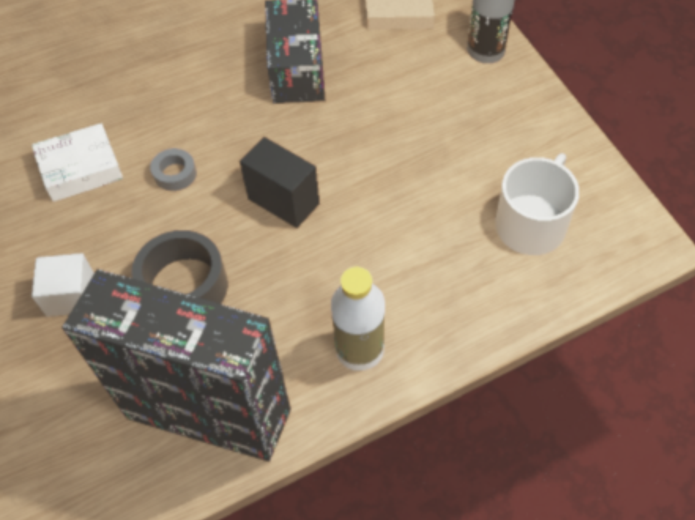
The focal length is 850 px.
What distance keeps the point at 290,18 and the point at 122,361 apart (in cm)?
56.8

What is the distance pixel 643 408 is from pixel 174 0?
1090mm

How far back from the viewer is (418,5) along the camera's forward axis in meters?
1.23

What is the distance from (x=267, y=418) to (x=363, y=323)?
0.13 metres

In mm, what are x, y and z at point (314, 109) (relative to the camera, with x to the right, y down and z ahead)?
(-43, -203, 1160)

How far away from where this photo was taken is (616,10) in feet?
7.01

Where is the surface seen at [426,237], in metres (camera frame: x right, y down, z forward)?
(0.098, -0.028, 1.047)

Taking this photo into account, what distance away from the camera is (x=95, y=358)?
31.36 inches

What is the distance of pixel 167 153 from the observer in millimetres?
1102

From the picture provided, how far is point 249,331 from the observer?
0.74m

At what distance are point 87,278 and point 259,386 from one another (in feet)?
1.04

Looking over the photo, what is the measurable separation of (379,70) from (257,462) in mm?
575

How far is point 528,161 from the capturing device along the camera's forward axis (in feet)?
3.31

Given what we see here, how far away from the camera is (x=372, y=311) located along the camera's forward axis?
86.1 cm

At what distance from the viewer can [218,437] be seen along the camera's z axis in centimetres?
88.7

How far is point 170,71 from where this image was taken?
120.1 cm

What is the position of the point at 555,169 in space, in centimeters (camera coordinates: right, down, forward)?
(25.2, -11.1, 101.1)
